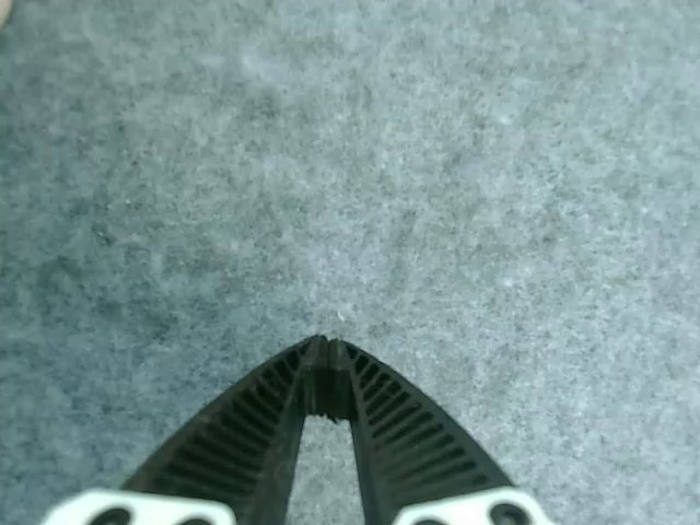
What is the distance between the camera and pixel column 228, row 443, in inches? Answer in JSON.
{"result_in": 3.4}

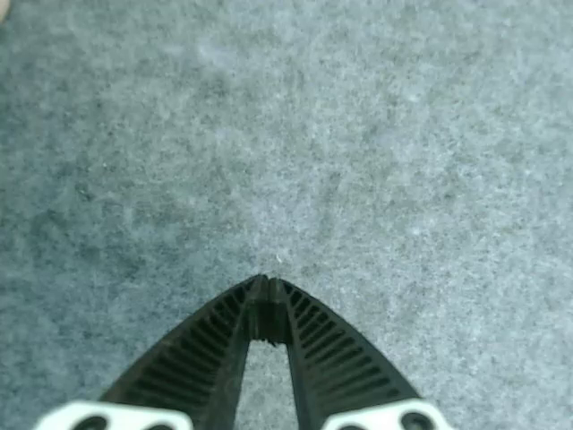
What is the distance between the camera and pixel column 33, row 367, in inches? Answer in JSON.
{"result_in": 4.9}

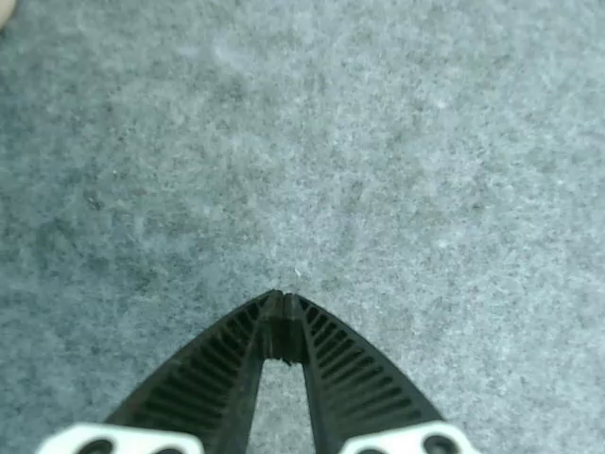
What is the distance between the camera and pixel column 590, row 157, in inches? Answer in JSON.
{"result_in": 6.0}

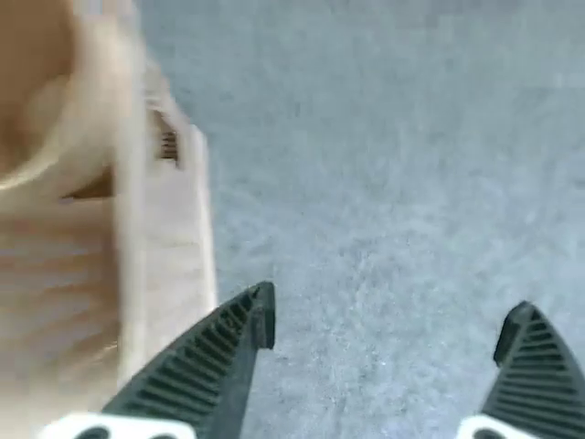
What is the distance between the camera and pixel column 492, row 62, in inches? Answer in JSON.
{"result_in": 12.1}

